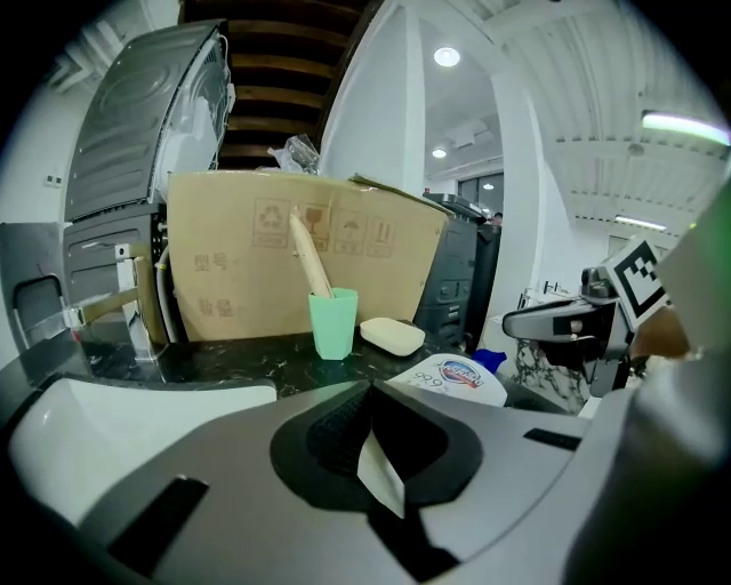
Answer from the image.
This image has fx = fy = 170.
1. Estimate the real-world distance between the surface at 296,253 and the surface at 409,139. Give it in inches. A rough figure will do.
25
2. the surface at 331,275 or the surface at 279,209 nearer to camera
surface at 279,209
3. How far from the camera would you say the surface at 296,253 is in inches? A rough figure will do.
10
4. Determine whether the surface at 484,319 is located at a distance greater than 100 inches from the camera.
no
